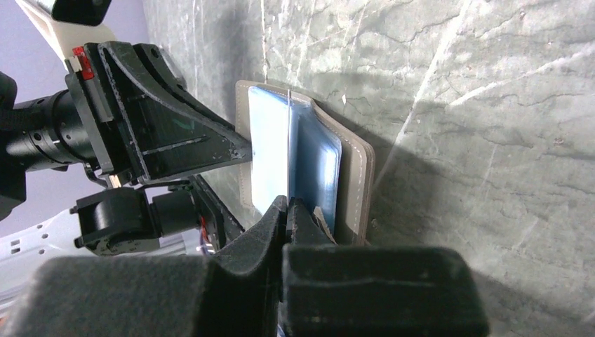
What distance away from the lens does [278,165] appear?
7.06 inches

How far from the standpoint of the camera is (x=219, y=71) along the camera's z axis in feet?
0.95

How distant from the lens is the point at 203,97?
351 millimetres

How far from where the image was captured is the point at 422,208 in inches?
4.78

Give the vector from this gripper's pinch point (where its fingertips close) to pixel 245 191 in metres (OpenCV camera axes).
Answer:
(-0.046, 0.003, 0.128)

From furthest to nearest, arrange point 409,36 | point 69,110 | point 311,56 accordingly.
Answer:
point 69,110
point 311,56
point 409,36

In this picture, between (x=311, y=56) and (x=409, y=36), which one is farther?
(x=311, y=56)

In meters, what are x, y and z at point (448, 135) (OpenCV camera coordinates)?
(0.050, -0.011, 0.105)

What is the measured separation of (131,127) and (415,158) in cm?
19.1

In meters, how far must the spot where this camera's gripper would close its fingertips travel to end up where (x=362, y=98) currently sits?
0.06

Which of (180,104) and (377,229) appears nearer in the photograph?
(377,229)

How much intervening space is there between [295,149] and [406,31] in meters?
0.08

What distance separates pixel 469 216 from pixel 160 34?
0.54 m

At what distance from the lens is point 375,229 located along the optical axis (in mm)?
148

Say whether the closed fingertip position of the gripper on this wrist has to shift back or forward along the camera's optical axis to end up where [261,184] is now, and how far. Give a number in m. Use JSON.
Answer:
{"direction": "forward", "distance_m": 0.061}

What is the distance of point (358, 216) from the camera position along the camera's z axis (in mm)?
132

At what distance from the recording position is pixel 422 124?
113 mm

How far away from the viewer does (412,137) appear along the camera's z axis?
0.388 ft

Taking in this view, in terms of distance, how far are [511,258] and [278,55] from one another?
0.16 meters

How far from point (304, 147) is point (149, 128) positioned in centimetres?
13.7

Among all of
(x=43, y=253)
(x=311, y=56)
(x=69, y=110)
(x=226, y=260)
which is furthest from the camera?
(x=43, y=253)

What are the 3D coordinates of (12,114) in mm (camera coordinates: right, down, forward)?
(-212, -39, 220)

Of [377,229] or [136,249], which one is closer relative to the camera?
[377,229]

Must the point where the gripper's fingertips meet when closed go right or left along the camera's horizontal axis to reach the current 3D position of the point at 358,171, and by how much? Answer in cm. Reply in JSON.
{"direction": "right", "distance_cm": 2.9}

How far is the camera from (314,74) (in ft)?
0.54

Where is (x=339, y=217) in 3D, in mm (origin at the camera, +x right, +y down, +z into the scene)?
(17, 24, 143)

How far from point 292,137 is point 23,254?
15.06 inches
